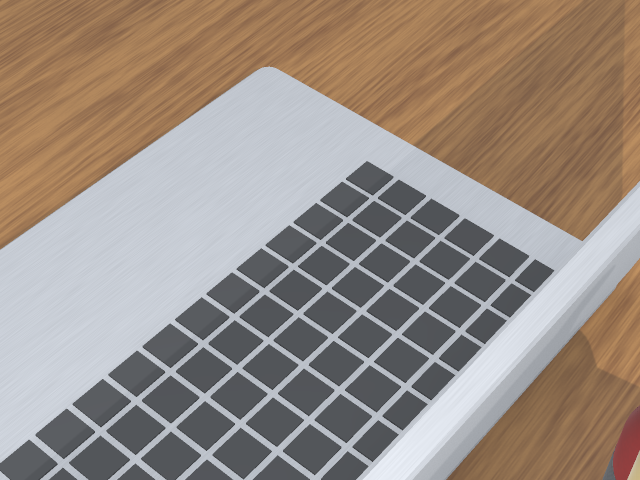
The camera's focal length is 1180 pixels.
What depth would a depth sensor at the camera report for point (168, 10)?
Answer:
The depth is 662mm.
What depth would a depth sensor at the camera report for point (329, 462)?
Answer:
The depth is 451mm.
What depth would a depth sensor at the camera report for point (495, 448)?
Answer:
The depth is 472mm.
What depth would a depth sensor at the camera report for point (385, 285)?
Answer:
The depth is 513mm.
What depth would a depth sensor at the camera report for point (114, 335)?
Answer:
The depth is 489mm.
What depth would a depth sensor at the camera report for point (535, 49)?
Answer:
The depth is 651mm.
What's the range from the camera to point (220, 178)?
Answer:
Roughly 554mm from the viewpoint.
